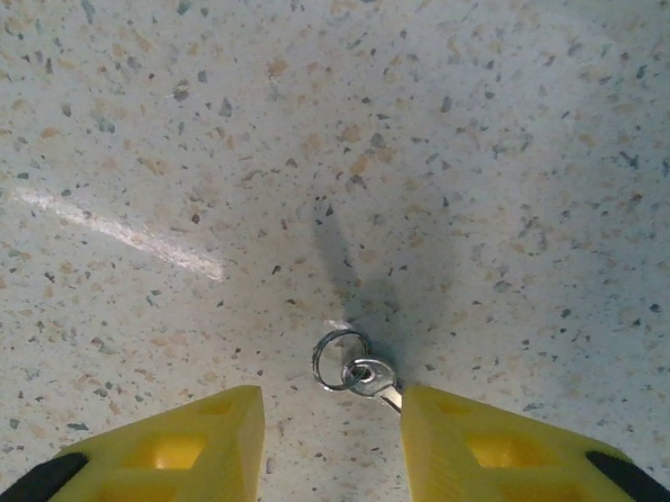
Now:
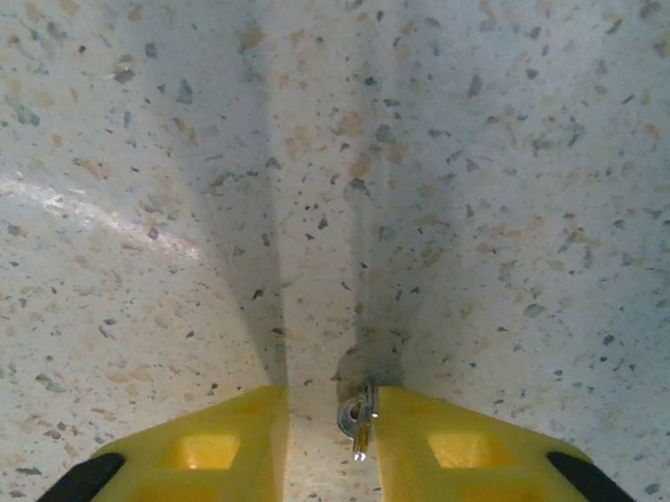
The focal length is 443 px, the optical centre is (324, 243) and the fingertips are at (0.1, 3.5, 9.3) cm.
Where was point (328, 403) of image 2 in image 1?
[333, 367]
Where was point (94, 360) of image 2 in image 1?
[140, 326]
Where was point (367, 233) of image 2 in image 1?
[364, 219]
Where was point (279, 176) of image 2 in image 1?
[296, 173]
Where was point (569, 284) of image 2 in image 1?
[529, 264]
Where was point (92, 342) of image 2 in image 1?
[140, 310]
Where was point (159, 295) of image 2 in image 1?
[197, 270]
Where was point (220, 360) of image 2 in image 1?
[243, 327]
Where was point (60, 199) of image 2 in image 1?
[125, 190]
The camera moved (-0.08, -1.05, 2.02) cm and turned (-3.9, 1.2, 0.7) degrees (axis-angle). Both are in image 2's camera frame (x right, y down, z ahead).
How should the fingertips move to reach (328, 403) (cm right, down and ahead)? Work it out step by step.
In image 1: (333, 367)
Lens distortion: small
Corrected for the turn = (333, 367) rotated by (3.9, -1.2, -0.7) degrees = (325, 335)
Shift in y = 335 − 403 = -68 px
Pixels from centre = 335 − 243 = 92 px
Depth = (focal length × move down − pixels from centre × move ahead) / shift = (443 × (-1.05) − 92 × 2.02) / (-68) = (-465.15 − 185.84) / (-68) = -650.99 / (-68) = 9.6 cm
Right of the camera = (x − centre x) × depth / focal length = (328 − 324) × 9.6 / 443 = 0.1 cm
Down from the camera = (y − centre y) × depth / focal length = (403 − 243) × 9.6 / 443 = 3.5 cm
Offset = (right, down, depth) − fingertips = (0.1, 3.5, 9.6) − (0.1, 3.5, 9.3) = (0.0, 0.0, 0.3) cm
Between the fingers? yes
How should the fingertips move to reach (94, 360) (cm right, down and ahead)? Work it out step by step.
In image 1: (140, 326)
Lens distortion: small
Corrected for the turn = (140, 326) rotated by (3.9, -1.2, -0.7) degrees = (132, 298)
Shift in y = 298 − 360 = -62 px
Pixels from centre = 298 − 243 = 55 px
Depth = (focal length × move down − pixels from centre × move ahead) / shift = (443 × (-1.05) − 55 × 2.02) / (-62) = (-465.15 − 111.1) / (-62) = -576.25 / (-62) = 9.3 cm
Right of the camera = (x − centre x) × depth / focal length = (94 − 324) × 9.3 / 443 = -4.8 cm
Down from the camera = (y − centre y) × depth / focal length = (360 − 243) × 9.3 / 443 = 2.5 cm
Offset = (right, down, depth) − fingertips = (-4.8, 2.5, 9.3) − (0.1, 3.5, 9.3) = (-4.9, -1.0, 0.0) cm
Between the fingers? no
